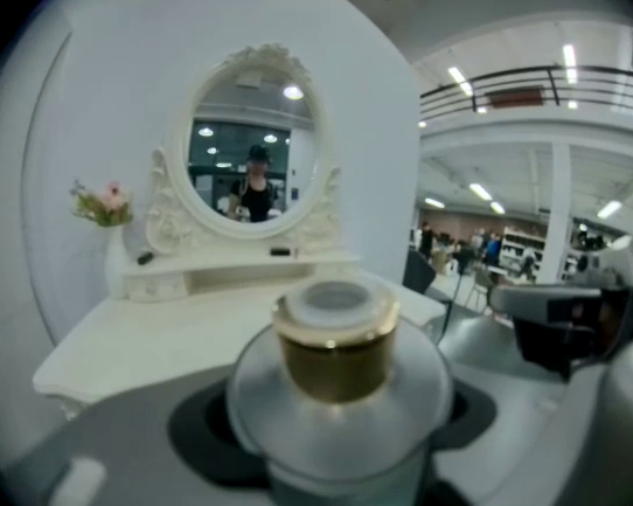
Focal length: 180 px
* **the point at (345, 185) distance from lens:** 71.4 centimetres.
* **larger camera distance the point at (376, 109) or the point at (403, 182):** The point at (403, 182).
* **camera depth of the point at (265, 247):** 59.3 centimetres.
* **the point at (451, 289) vs the point at (350, 174) farther:** The point at (451, 289).
* **depth of the point at (435, 154):** 274.4 centimetres.
